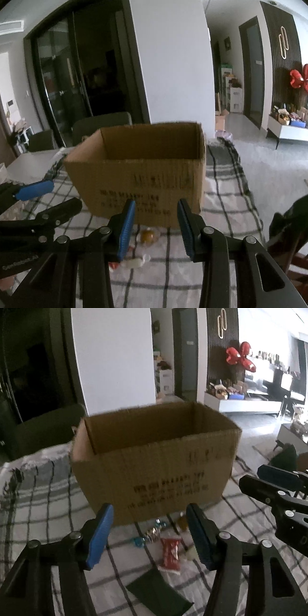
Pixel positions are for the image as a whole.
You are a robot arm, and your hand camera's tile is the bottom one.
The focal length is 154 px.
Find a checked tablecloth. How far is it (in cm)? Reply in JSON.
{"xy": [46, 497], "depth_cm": 30.5}
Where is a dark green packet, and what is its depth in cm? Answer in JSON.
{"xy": [159, 594], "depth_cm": 15.7}
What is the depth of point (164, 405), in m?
0.28
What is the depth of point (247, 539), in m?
0.21
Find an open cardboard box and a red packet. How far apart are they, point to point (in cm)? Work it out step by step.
Open cardboard box: pixel (151, 467), depth ≈ 17.9 cm
Red packet: pixel (171, 554), depth ≈ 19.5 cm
Offset across the image ≈ 13.0 cm
Depth offset = 19.5 − 17.9 = 1.6 cm
Straight-line distance = √(offset across the image² + depth offset²) = √(13.0² + 1.6²) = 13.1 cm
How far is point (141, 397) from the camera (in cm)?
119.8
